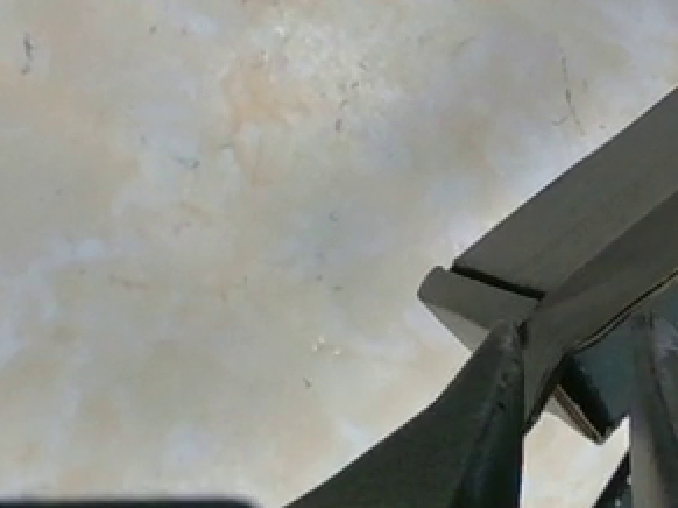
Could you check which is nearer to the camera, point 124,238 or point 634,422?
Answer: point 634,422
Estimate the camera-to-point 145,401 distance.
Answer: roughly 31.1 centimetres
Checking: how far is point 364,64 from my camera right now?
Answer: roughly 33.2 centimetres
